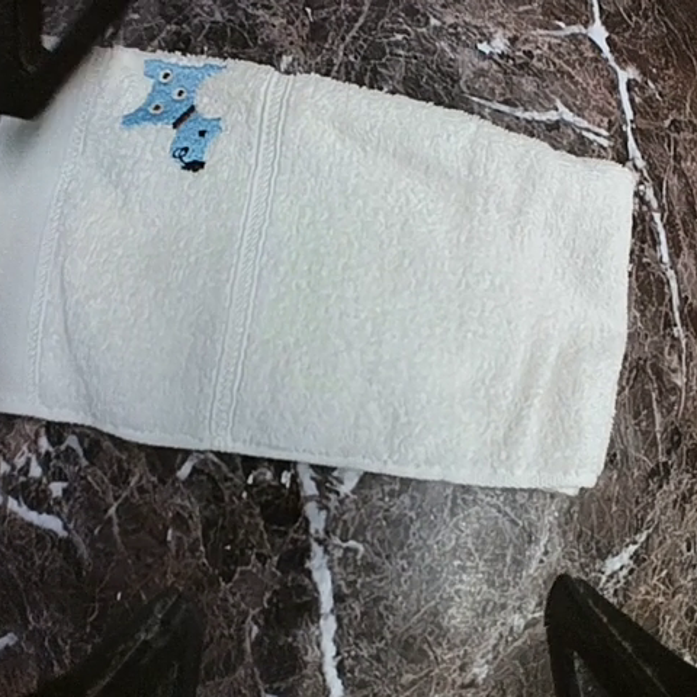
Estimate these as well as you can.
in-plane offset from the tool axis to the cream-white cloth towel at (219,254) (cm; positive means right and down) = [-4.9, -5.3]
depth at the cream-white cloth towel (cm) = 15.2
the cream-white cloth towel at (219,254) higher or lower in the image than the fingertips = higher
